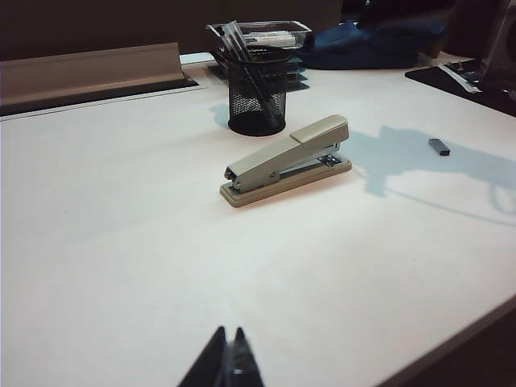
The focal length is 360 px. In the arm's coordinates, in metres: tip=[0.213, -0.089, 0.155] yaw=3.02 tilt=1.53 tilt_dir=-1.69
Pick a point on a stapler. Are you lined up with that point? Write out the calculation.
Stapler: at (286, 157)
Where the gripper would land if lowered vertically: below the image
Gap right in the image ≈ 0.025 m
Gap up in the image ≈ 0.281 m
Image right, in the arm's axes = (cos(yaw), sin(yaw)) = (cos(3.02), sin(3.02)) = (-0.993, 0.121)
Image up, in the arm's axes = (-sin(yaw), cos(yaw)) = (-0.121, -0.993)
Move = gap right × image right + gap up × image up = 0.025 × (-0.993, 0.121) + 0.281 × (-0.121, -0.993) = (-0.059, -0.276) m
Goal = tip + move = (0.213, -0.089) + (-0.059, -0.276) = (0.154, -0.365) m
Distance to move = √((-0.059)² + (-0.276)²) = 0.282 m
Lined up (within 0.02 m)? 0.282 ≥ 0.02, so no
